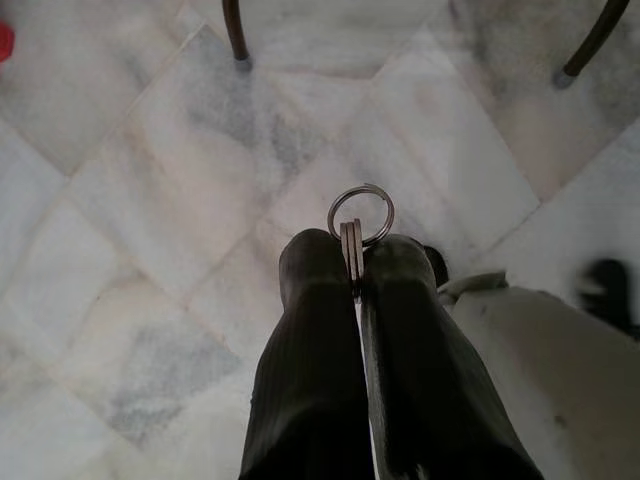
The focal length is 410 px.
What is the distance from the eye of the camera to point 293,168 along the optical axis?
64.7 centimetres

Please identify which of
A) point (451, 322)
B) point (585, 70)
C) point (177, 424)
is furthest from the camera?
point (177, 424)

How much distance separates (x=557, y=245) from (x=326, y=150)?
15.22 inches

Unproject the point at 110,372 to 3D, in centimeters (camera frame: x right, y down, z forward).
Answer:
(-37.5, 23.5, 71.2)

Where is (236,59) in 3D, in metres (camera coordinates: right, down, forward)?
(-0.138, -0.290, 0.646)

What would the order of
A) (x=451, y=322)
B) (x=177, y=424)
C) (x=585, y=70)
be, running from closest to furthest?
1. (x=451, y=322)
2. (x=585, y=70)
3. (x=177, y=424)

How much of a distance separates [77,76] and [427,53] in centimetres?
58.1

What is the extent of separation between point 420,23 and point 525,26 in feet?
0.511

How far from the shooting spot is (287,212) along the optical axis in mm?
653

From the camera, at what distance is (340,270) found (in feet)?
0.264

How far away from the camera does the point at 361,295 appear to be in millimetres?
85

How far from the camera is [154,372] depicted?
27.61 inches

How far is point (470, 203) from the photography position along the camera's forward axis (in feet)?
2.055

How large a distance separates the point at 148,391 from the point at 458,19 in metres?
0.797

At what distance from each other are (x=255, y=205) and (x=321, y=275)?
1.951ft

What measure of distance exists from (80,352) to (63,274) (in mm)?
142

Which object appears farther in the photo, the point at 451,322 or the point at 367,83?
the point at 367,83

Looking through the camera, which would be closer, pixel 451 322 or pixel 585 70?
pixel 451 322

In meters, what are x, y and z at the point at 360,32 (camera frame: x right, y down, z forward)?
(0.060, -0.322, 0.625)

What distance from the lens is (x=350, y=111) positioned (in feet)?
2.077

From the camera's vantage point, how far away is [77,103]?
2.242ft

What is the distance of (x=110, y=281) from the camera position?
0.697 metres

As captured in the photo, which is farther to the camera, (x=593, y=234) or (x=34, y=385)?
(x=34, y=385)
